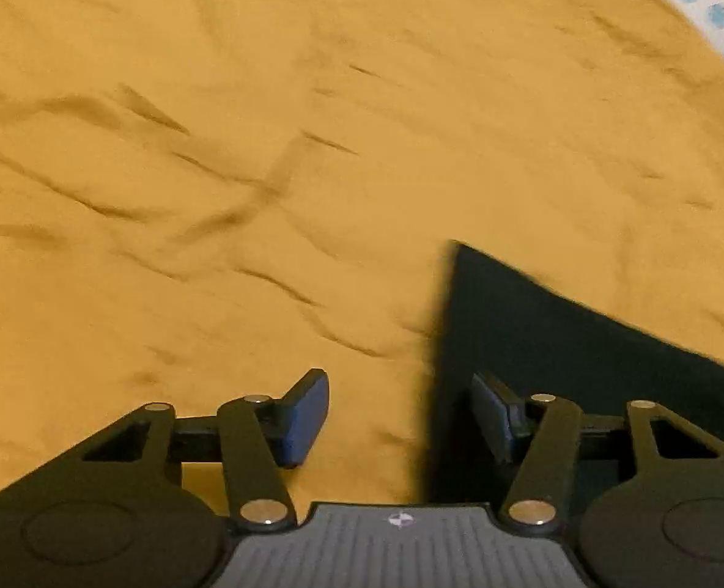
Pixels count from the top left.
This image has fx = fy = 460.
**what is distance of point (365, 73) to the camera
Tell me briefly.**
36.5 cm or so.

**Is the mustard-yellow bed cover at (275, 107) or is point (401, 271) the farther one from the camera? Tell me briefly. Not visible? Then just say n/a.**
I'd go with the mustard-yellow bed cover at (275, 107).

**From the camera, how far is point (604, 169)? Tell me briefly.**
Depth: 41.7 cm.

